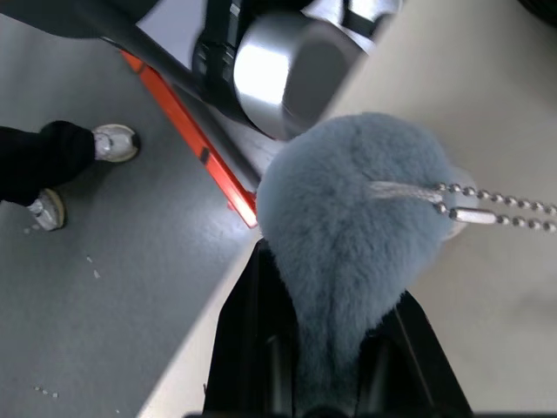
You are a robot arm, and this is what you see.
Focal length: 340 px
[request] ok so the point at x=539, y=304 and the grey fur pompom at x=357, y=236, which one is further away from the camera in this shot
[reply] the point at x=539, y=304
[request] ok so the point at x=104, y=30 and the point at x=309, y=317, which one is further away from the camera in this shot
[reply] the point at x=104, y=30
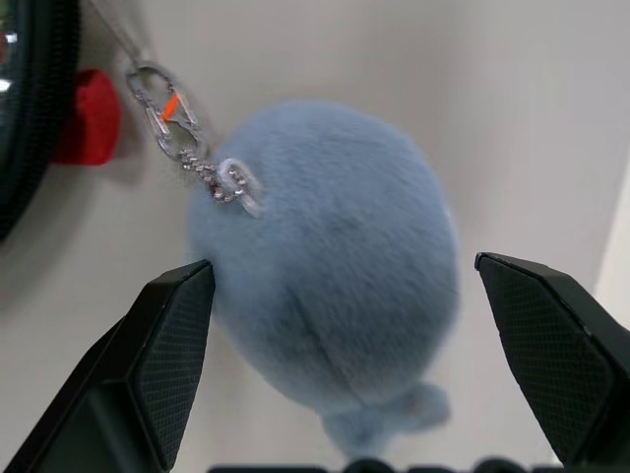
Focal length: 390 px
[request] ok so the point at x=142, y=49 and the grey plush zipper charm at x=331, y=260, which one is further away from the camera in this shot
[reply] the point at x=142, y=49
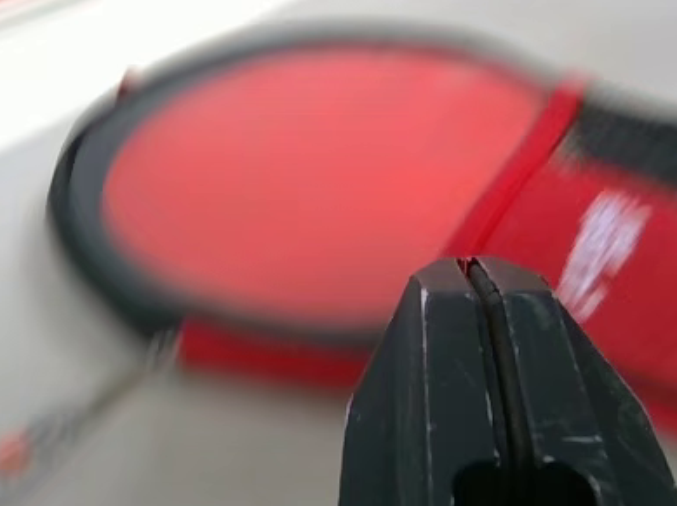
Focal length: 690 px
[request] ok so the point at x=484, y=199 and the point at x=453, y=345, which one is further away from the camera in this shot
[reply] the point at x=484, y=199
